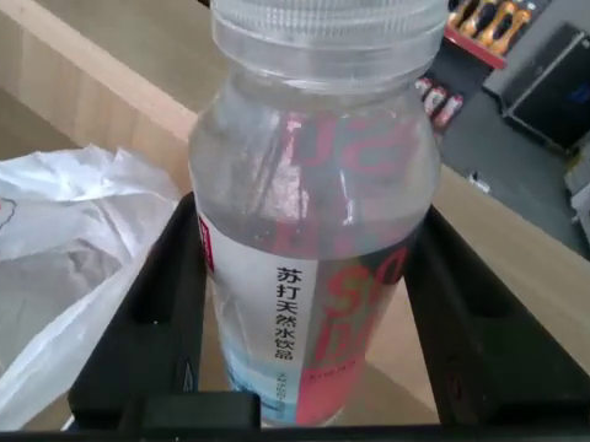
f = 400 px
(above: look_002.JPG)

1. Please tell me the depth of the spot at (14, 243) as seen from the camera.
~0.40 m
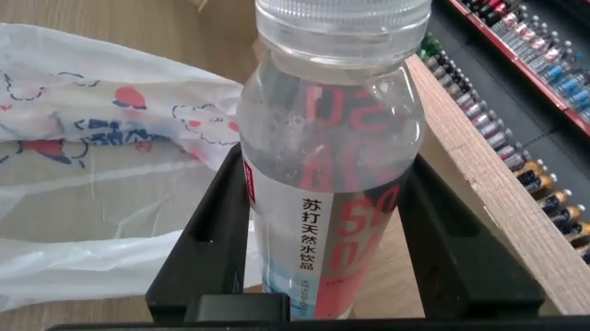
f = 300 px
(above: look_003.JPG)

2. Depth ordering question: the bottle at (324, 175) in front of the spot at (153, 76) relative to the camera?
Yep
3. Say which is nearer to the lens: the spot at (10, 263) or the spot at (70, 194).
The spot at (10, 263)
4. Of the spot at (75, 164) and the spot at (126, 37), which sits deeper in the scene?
The spot at (126, 37)
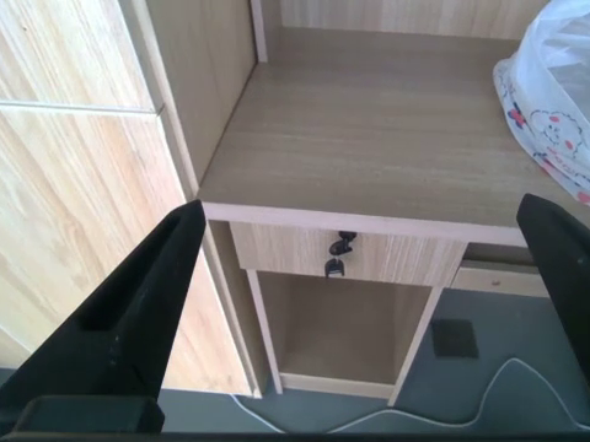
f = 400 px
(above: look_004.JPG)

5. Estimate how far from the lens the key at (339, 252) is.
~0.48 m
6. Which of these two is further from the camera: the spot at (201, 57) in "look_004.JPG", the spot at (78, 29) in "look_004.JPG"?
The spot at (201, 57) in "look_004.JPG"
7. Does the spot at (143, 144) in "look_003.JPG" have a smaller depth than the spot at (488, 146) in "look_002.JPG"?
Yep
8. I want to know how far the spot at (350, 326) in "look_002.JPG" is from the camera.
~0.11 m
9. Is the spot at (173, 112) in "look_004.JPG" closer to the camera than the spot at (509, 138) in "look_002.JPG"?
Yep
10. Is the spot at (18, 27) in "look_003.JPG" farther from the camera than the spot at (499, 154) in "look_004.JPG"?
Nope
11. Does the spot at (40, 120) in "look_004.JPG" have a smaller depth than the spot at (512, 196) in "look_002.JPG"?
Yep
